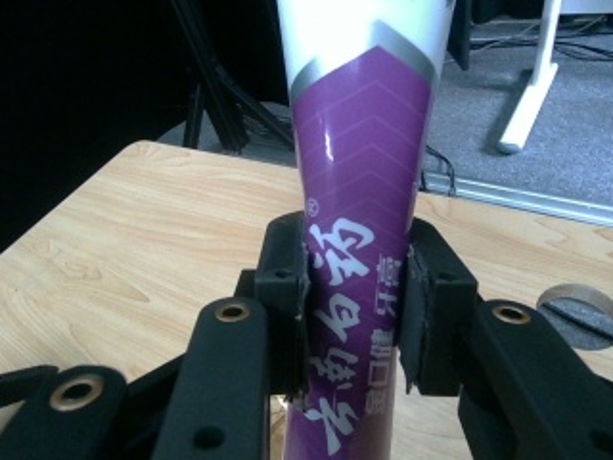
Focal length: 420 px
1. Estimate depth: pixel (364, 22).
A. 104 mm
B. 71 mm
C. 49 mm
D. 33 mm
B
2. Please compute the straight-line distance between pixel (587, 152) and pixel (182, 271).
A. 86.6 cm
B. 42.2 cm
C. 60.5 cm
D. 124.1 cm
D
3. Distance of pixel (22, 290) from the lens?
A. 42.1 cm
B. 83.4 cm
A
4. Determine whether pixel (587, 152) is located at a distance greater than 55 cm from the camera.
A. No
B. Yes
B
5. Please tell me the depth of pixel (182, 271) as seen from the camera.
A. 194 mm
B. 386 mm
B
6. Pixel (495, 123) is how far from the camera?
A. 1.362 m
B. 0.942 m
A
